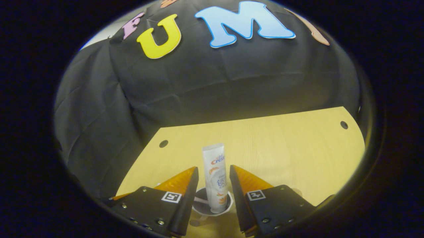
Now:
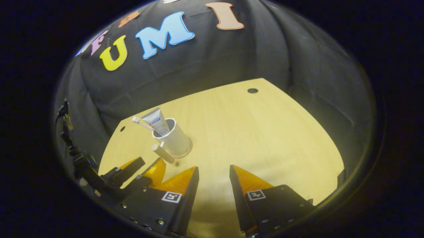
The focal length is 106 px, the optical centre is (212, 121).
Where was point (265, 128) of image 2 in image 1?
out of view
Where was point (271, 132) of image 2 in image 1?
out of view
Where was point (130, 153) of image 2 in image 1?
hidden
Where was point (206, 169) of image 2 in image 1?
out of view
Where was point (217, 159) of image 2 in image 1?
out of view
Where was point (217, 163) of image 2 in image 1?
out of view
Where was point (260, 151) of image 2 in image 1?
out of view
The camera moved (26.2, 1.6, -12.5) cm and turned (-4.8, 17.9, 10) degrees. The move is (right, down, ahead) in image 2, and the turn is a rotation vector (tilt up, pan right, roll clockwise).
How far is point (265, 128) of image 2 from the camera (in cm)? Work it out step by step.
Match in image 1: out of view, so can't triangulate
Estimated depth ≈ 28.5 cm
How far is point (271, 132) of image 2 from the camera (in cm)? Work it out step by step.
Match in image 1: out of view, so can't triangulate
Estimated depth ≈ 26.9 cm
